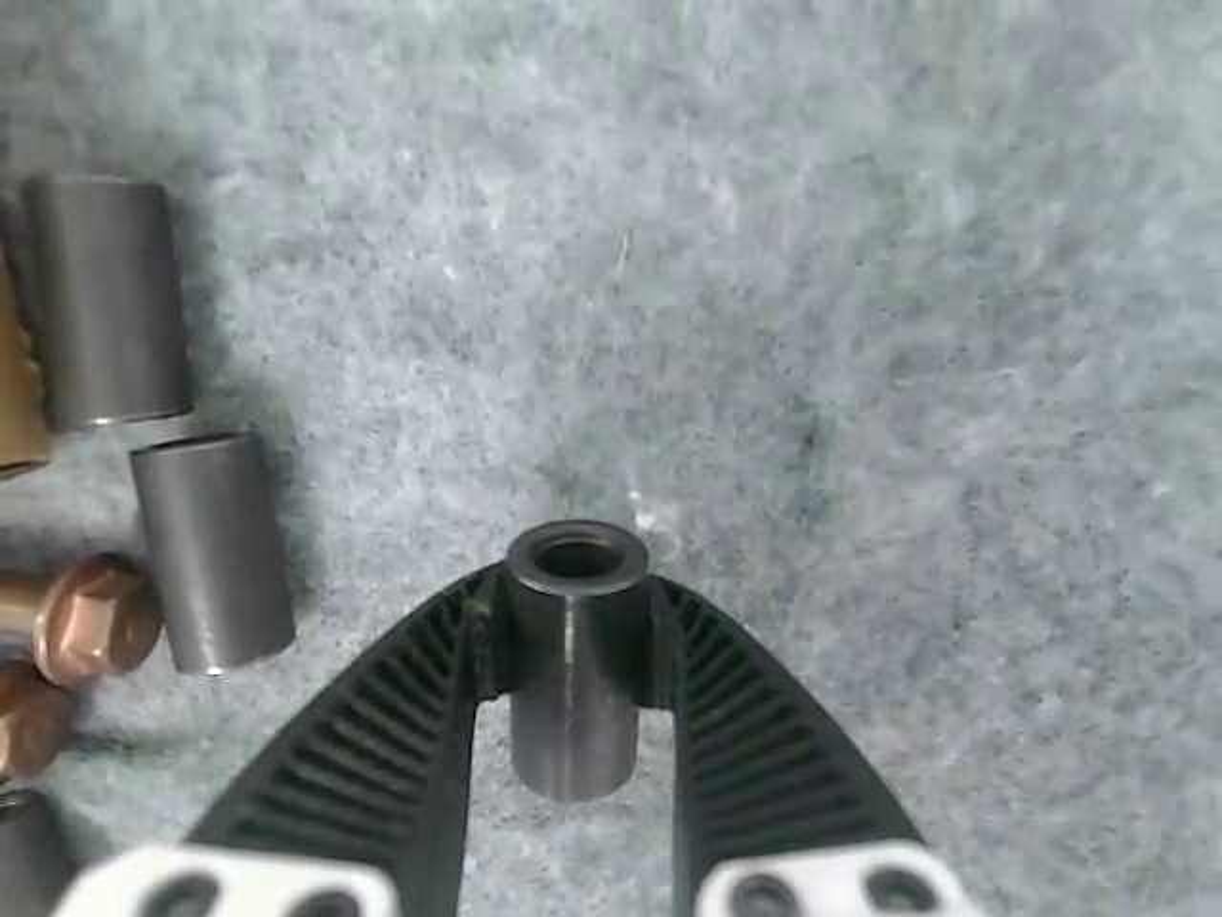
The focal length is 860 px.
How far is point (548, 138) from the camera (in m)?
0.13
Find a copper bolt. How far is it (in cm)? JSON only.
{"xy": [86, 625], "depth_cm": 13.2}
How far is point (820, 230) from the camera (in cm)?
12.6
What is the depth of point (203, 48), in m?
0.13
